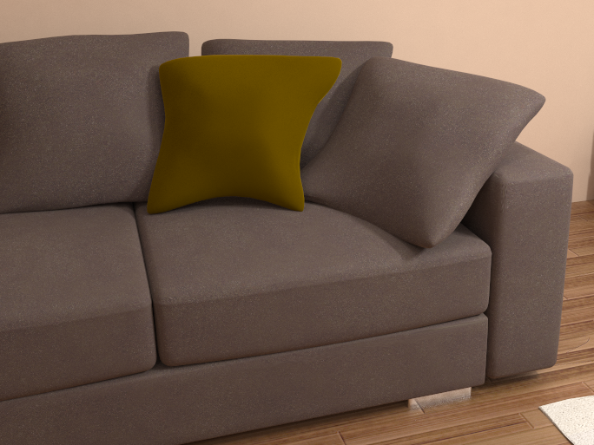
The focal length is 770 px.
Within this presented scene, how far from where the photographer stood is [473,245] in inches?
91.8

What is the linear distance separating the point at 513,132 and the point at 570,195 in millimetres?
264

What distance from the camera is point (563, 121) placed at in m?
3.93

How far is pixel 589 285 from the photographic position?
3236mm

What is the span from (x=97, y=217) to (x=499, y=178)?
132cm

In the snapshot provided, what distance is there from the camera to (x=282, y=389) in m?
2.31

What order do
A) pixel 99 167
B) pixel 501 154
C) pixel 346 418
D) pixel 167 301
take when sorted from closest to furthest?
1. pixel 167 301
2. pixel 501 154
3. pixel 346 418
4. pixel 99 167

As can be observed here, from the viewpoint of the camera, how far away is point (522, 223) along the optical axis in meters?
2.33

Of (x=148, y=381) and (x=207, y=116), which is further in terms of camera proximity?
(x=207, y=116)

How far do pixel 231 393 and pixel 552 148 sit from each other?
2.45 metres

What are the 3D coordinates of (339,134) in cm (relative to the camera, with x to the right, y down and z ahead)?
(15, -31, 264)

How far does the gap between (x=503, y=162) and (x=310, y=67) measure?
0.72 meters

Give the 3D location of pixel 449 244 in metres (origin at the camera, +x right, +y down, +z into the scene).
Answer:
(0.46, 0.07, 2.34)

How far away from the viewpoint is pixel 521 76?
3.78m

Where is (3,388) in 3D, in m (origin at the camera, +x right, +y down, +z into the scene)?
(-0.77, 0.43, 2.06)

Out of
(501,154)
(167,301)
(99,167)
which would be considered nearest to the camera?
(167,301)

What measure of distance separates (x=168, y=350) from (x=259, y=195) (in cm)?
63

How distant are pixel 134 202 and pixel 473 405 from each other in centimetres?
138

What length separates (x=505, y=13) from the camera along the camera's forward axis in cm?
363

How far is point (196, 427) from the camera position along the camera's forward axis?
2275mm

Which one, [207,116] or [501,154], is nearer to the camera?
[501,154]

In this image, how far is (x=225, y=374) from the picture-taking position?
2.24 meters

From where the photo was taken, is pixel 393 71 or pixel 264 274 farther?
pixel 393 71
